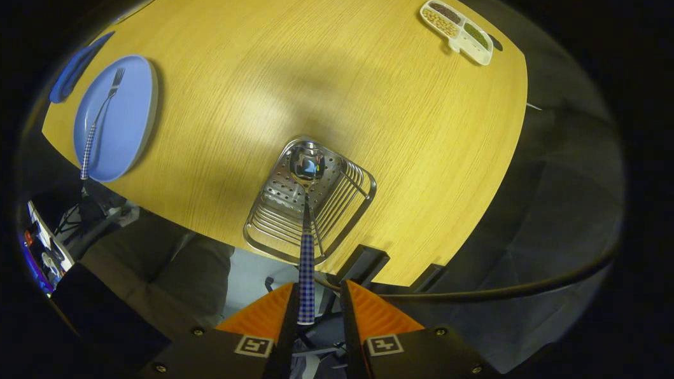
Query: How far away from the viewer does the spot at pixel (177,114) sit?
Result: 183 mm
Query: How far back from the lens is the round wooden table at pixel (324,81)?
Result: 213 mm
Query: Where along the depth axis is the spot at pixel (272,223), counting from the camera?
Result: 255 mm
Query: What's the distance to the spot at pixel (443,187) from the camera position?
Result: 290 mm
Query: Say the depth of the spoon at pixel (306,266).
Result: 152 mm
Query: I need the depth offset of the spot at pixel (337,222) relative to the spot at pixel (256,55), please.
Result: 93 mm
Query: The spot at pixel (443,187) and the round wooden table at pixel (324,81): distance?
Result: 237 mm
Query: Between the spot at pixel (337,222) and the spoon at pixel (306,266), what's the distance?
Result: 128 mm
